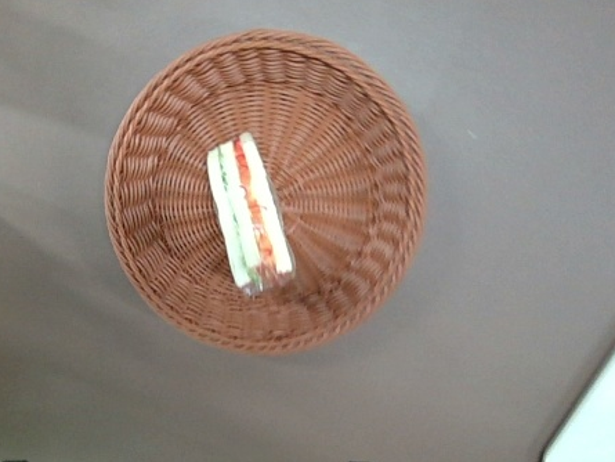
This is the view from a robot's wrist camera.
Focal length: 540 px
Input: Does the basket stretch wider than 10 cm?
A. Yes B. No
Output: A. Yes
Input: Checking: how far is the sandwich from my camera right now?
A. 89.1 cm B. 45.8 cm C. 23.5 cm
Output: B. 45.8 cm
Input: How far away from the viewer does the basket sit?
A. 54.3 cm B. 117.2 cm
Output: A. 54.3 cm
